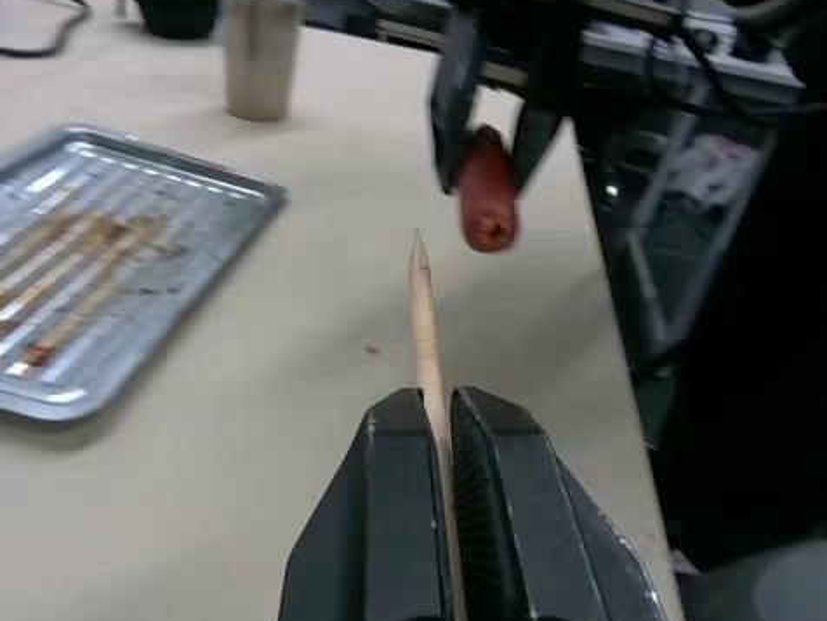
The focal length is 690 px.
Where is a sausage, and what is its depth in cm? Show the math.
Location: (485, 211)
Endpoints: (458, 193), (517, 186)
Size in pixels = sqrt((517 - 458)^2 + (193 - 186)^2) = 59 px
Actual size ≈ 1.9 cm
Depth = focal length * actual size / size in pixels = 690 * 1.9 / 59 = 22.2 cm
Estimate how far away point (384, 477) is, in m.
0.07
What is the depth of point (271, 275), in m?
0.34
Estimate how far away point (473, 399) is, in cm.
8.6
